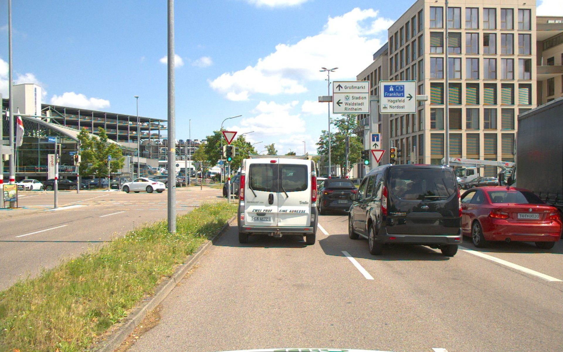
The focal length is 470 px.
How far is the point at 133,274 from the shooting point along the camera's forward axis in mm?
6424

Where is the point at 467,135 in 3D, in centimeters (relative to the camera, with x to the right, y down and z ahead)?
(2674, -531, 6967)

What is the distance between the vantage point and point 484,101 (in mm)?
70000

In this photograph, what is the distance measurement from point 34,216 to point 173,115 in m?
13.0

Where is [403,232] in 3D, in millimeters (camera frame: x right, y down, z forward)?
(2264, 1089, 9143)

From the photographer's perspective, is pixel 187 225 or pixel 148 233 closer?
pixel 148 233

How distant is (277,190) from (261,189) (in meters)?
0.37

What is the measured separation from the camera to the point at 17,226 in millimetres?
16059

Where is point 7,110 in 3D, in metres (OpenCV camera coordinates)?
(-16.40, -3.51, 27.83)

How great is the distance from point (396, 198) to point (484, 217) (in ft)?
10.5

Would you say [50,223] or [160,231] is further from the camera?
[50,223]

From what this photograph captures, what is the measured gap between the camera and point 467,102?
6970cm

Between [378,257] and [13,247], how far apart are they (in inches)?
325

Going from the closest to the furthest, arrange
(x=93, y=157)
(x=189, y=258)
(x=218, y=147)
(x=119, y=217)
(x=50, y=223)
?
(x=189, y=258)
(x=50, y=223)
(x=119, y=217)
(x=93, y=157)
(x=218, y=147)

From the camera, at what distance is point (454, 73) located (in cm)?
6972

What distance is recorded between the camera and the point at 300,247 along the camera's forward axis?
35.5 ft

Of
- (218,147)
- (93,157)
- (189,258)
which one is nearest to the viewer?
(189,258)

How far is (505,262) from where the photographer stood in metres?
9.13

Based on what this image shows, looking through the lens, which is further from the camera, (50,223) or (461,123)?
(461,123)

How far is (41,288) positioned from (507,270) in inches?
287

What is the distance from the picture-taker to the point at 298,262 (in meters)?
8.81

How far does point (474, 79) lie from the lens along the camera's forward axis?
69.6m

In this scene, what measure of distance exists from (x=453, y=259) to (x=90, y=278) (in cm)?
672
